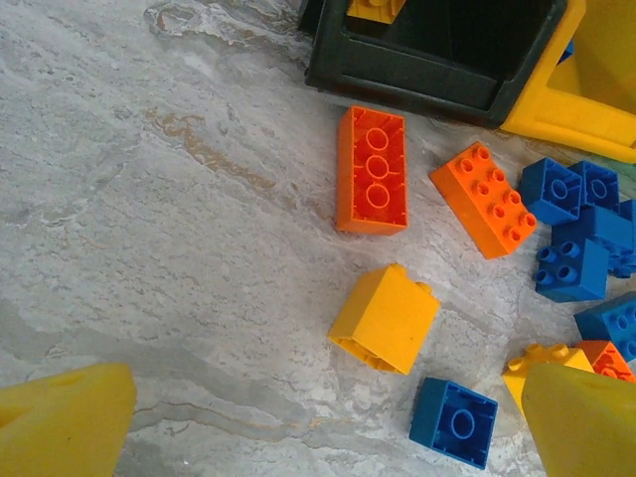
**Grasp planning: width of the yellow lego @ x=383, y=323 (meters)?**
0.041 m

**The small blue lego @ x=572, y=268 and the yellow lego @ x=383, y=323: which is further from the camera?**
the small blue lego

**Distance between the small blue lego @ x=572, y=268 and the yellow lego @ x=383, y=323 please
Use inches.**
5.1 in

